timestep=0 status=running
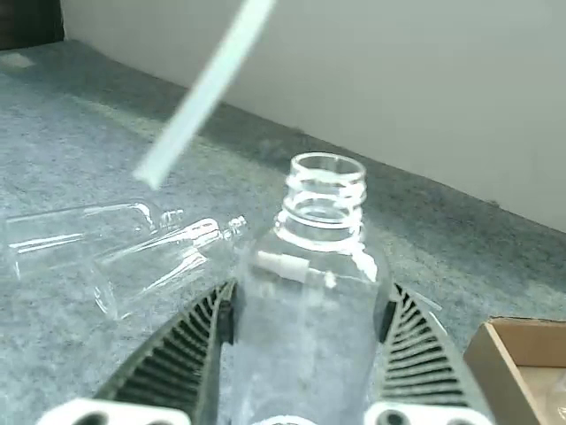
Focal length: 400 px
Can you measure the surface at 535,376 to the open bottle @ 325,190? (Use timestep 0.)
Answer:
about 24.9 cm
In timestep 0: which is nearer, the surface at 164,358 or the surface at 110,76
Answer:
the surface at 164,358
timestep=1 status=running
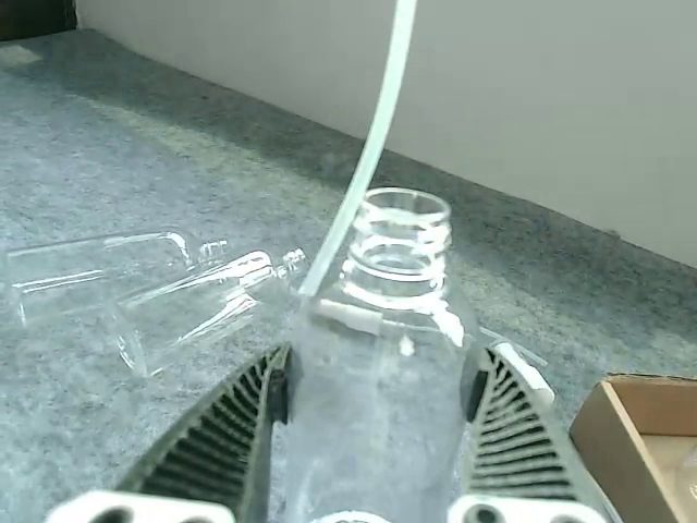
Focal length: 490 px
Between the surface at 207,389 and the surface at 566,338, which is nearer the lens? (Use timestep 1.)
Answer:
the surface at 207,389
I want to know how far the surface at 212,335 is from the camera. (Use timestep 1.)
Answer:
about 27.4 cm
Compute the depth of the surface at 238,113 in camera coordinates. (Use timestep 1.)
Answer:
about 52.3 cm
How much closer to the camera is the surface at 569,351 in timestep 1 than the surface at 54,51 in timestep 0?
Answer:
31.0 cm
